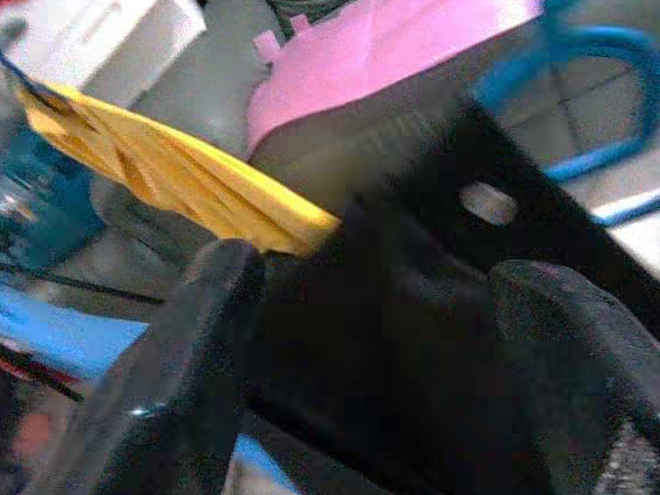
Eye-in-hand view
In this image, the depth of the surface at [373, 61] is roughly 79.9 cm.
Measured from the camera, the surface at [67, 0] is 92.4 cm away.
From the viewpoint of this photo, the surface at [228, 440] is 7.3 cm away.
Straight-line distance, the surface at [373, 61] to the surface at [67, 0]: 62.0 cm.
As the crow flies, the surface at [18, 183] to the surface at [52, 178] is 7.6 cm.
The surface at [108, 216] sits 101.8 cm from the camera.
